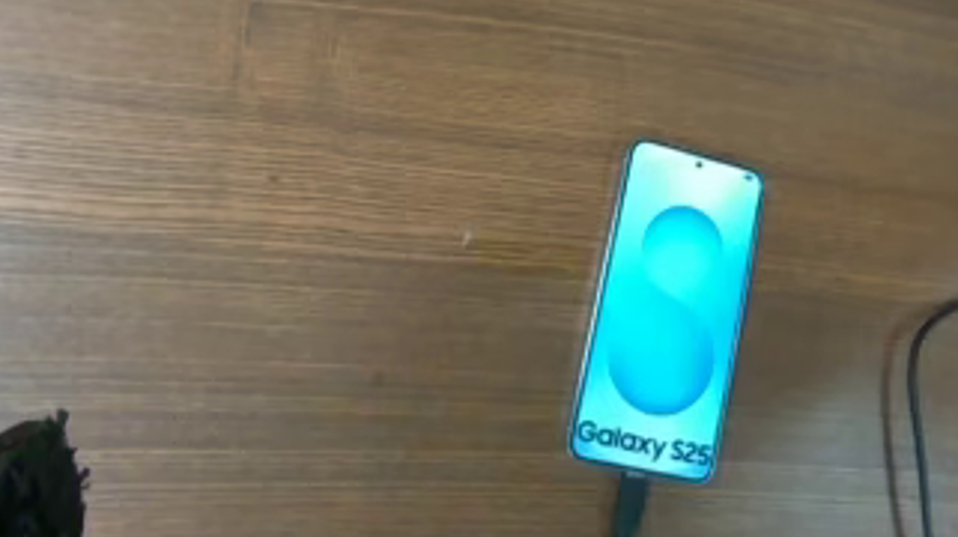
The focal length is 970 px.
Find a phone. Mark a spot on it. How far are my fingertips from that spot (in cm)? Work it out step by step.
Where the fingertips would meet: pixel (542, 482), depth ~ 9.5 cm
Phone: pixel (678, 258), depth ~ 44.5 cm
Forward = object depth - fingertip depth = 44.5 - 9.5 = 35.0 cm
Right of the fingertips ~ 5.9 cm
Down from the fingertips ~ 2.1 cm
Straight-line distance = sqrt(forward**2 + right**2 + down**2) = sqrt(35.0**2 + 5.9**2 + 2.1**2) = 35.6 cm
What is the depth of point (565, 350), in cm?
43.0
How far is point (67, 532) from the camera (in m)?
0.095
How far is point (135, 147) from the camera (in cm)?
39.1
